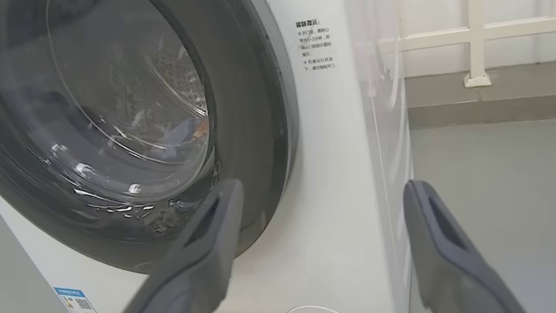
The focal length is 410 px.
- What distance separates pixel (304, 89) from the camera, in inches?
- Its depth is about 14.7 inches.
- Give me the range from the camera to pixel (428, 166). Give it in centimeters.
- About 96.0 centimeters.
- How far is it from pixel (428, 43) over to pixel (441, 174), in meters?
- The distance is about 0.376 meters.
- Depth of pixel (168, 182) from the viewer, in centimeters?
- Estimated at 52.5 centimeters.
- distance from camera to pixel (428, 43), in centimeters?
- 105.4 centimeters, roughly.
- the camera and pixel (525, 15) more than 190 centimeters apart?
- No.
